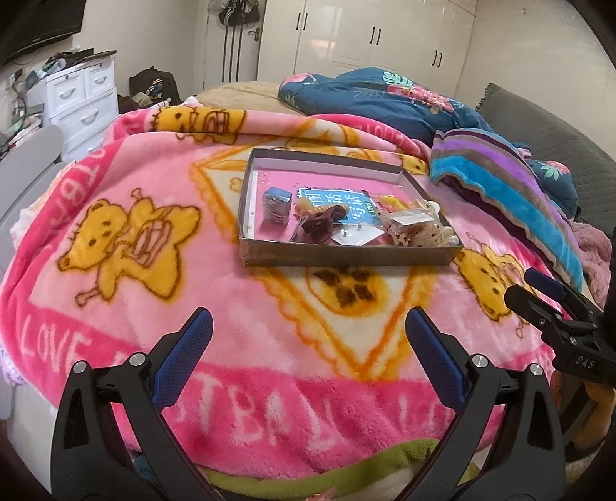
the depth at the spot at 434,402? Answer in a sentence.

The distance between the lens and the spot at 434,402 is 16.8 centimetres.

The spot at 322,339 or the spot at 253,387, farther from camera? Answer in a sentence.

Between the spot at 253,387 and the spot at 322,339, the one that lies farther from the camera is the spot at 322,339.

what depth is the spot at 244,408 at
Answer in a sentence.

The picture puts the spot at 244,408 at a depth of 14.4 centimetres.

How far is the spot at 434,402 to the spot at 184,226? Answer in a sentence.

The direct distance between the spot at 434,402 and the spot at 184,226 works out to 35.1 centimetres.

What's the range from the camera to the spot at 202,430? Answer in a sentence.

Looking through the camera, the spot at 202,430 is about 12.1 centimetres away.

